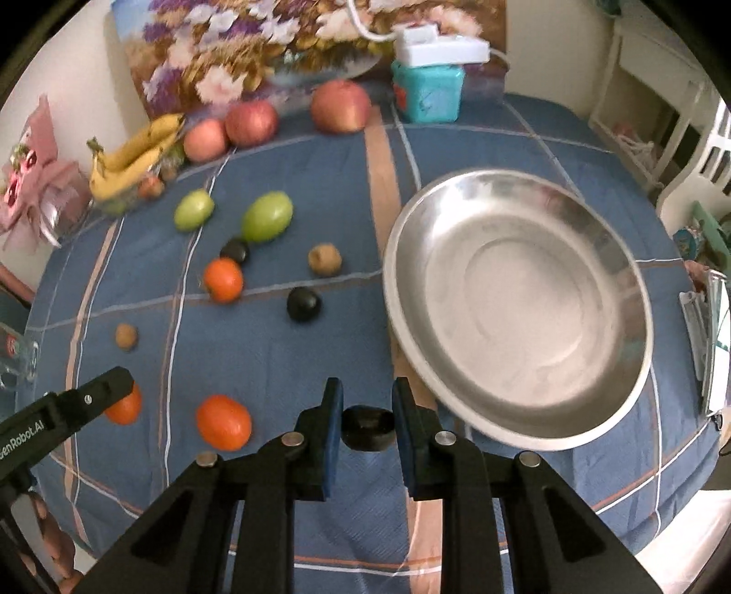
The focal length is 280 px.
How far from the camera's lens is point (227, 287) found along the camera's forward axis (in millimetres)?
207

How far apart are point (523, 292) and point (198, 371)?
0.272 metres

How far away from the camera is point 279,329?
0.683 ft

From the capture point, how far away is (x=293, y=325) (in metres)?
0.208

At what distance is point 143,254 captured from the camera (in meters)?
0.268

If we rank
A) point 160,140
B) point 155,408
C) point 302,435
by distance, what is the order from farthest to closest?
point 160,140 > point 155,408 > point 302,435

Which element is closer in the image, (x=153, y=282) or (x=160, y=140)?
(x=153, y=282)

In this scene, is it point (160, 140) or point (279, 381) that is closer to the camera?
point (279, 381)

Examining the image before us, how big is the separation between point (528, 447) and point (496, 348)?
3.02 inches

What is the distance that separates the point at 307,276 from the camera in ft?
0.736

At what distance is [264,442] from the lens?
0.573 feet

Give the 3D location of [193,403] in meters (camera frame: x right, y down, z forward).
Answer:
(-0.138, 0.073, 0.190)

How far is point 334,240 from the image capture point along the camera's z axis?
0.235 m

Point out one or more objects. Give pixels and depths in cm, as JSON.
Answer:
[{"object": "small dark fruit", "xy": [368, 427], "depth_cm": 11.1}, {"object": "empty steel plate", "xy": [516, 302], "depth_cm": 19.7}]

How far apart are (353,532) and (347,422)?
0.100m

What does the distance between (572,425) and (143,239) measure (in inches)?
19.12

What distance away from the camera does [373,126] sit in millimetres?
308

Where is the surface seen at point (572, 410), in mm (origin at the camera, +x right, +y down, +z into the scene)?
(149, 69, 152)
